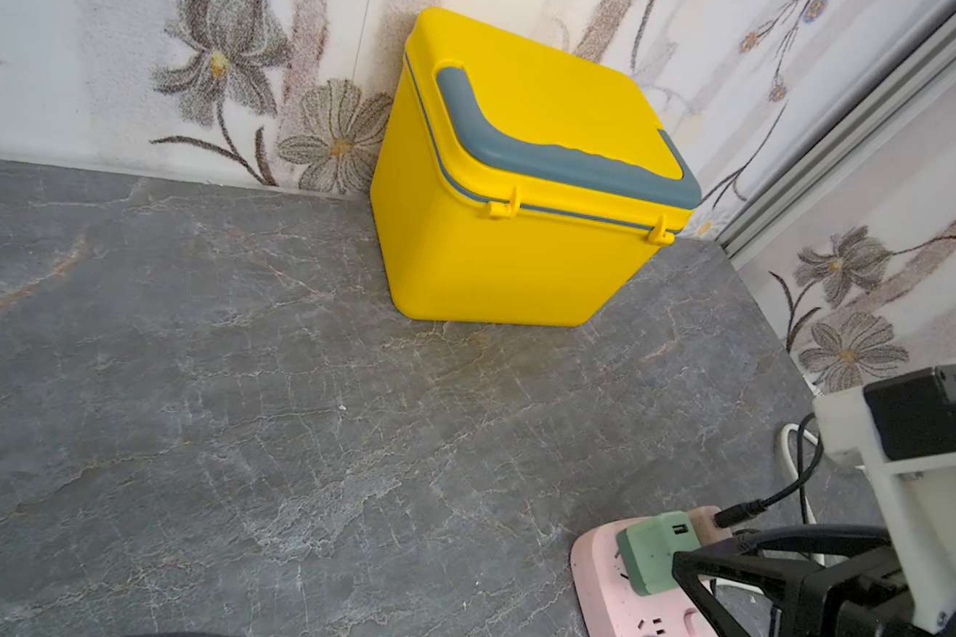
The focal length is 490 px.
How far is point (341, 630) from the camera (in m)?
0.28
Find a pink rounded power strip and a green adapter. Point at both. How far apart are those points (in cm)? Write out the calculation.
Pink rounded power strip: at (625, 616), depth ≈ 31.6 cm
Green adapter: at (664, 534), depth ≈ 30.6 cm
Offset across the image ≈ 5.6 cm
Depth offset = 31.6 - 30.6 = 1.0 cm
Straight-line distance = √(offset across the image² + depth offset²) = √(5.6² + 1.0²) = 5.7 cm
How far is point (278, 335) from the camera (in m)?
0.35
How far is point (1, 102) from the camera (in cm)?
33.2
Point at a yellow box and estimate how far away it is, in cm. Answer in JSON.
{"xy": [528, 201], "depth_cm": 30.9}
